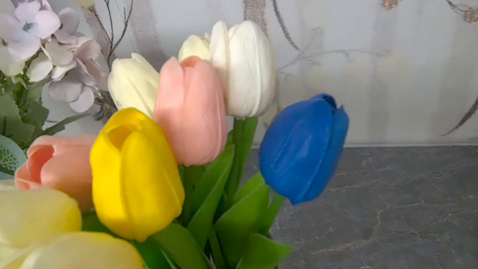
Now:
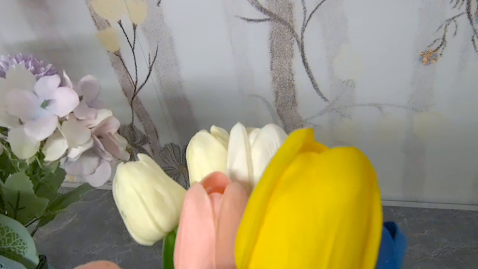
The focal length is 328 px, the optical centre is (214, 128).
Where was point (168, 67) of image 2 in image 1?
[144, 21]
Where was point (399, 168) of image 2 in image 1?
[364, 111]
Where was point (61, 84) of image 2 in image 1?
[42, 8]
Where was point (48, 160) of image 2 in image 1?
[33, 81]
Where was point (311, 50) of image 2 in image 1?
out of view
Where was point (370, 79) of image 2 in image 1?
[337, 25]
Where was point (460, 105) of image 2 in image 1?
[418, 48]
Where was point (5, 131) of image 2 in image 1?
out of view
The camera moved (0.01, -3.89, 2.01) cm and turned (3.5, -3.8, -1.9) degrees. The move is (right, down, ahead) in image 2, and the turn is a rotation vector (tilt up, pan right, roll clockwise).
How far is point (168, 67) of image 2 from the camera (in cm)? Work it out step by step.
Same point in image 1: (144, 21)
Lens distortion: small, but non-square pixels can throw off triangulation
Depth by eye ≈ 50.1 cm
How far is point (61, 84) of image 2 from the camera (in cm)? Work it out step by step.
Same point in image 1: (42, 8)
Lens distortion: small, but non-square pixels can throw off triangulation
Depth by eye ≈ 21.9 cm
